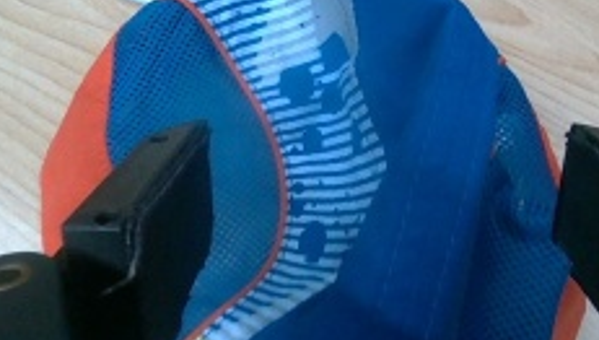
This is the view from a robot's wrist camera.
the cap at (403, 255) camera depth:
11.2 cm
the spot at pixel (514, 68) camera depth:
20.8 cm
the spot at pixel (42, 24) camera depth:
22.1 cm
the spot at pixel (3, 172) camera depth:
20.4 cm
the spot at pixel (530, 216) camera depth:
14.0 cm
the spot at pixel (328, 81) camera depth:
17.2 cm
